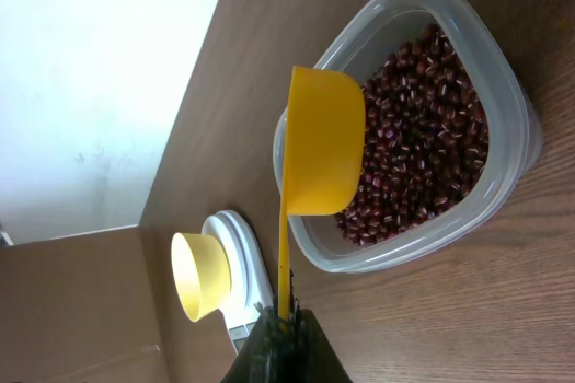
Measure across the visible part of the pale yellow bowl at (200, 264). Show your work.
Real size ≈ 9.9 cm
Opposite edges: (193, 234), (209, 311)
Size in pixels = √((209 − 193)² + (311 − 234)²) = 79 px
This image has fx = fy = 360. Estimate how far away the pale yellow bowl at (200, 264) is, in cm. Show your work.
Depth = focal length × real size / size in pixels = 360 × 9.9 / 79 = 45.1 cm
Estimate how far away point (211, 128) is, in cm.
56.4
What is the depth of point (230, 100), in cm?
49.3
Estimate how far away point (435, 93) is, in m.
0.184
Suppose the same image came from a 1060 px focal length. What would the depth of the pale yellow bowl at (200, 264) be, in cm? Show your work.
Depth = focal length × real size / size in pixels = 1060 × 9.9 / 79 = 132.8 cm
